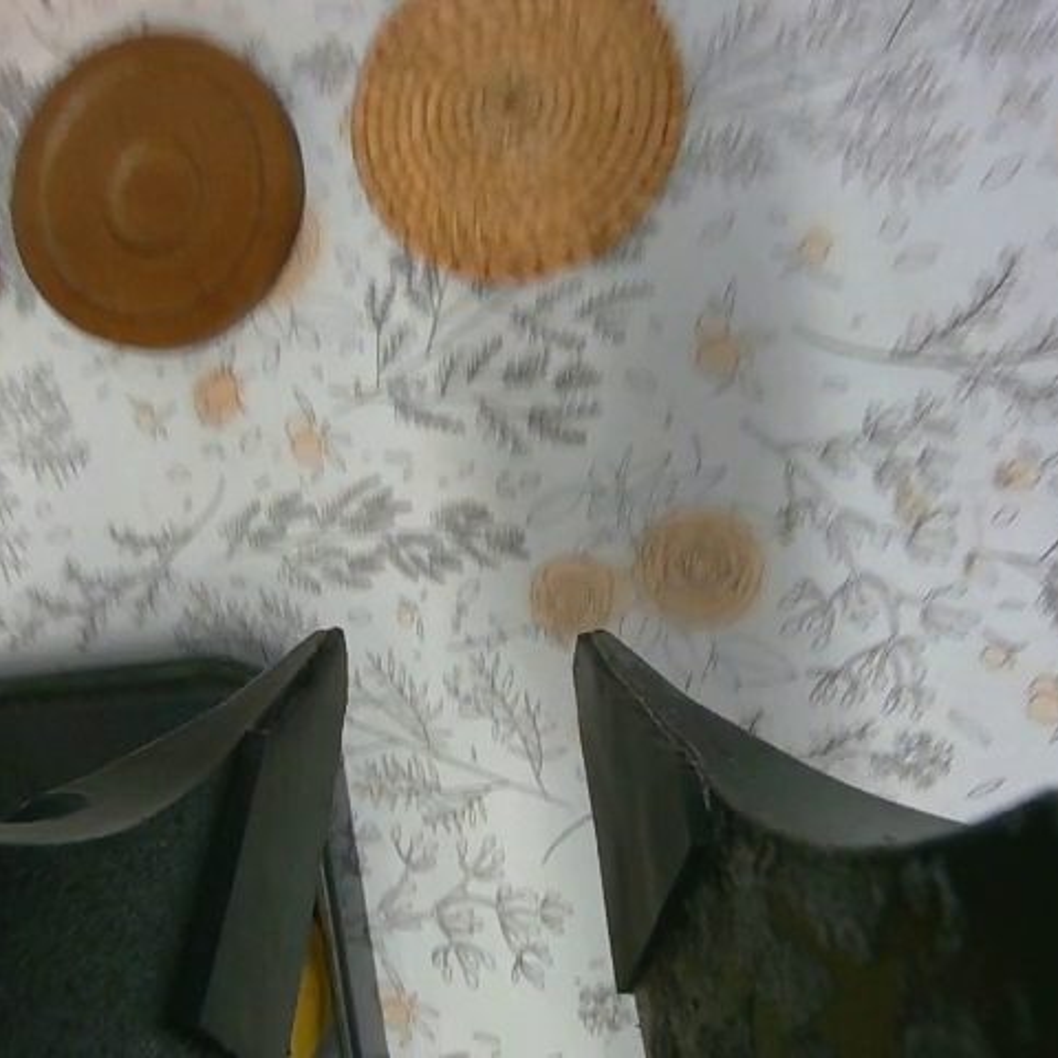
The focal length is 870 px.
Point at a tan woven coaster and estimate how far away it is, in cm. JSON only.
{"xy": [516, 122], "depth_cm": 27.2}
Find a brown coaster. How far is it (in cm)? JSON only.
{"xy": [159, 175], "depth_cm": 30.0}
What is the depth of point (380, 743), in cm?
29.9
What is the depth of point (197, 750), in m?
0.091
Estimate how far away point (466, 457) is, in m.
0.287
